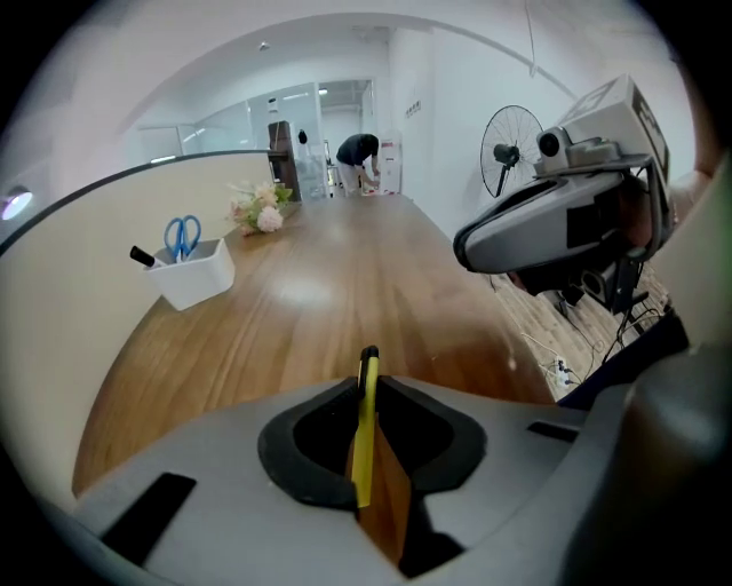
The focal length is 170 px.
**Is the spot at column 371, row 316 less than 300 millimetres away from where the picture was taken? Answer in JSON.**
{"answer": true}

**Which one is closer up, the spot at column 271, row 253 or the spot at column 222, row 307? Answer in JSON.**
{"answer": "spot at column 222, row 307"}

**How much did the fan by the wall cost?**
Can't tell from the photo.

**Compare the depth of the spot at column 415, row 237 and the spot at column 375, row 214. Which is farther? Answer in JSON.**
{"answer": "spot at column 375, row 214"}

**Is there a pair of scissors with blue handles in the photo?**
Yes, there is.

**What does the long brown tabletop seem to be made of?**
It seems to be made of wood or a wood-look laminate.

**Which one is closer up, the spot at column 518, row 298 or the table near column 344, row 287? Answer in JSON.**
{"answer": "table near column 344, row 287"}

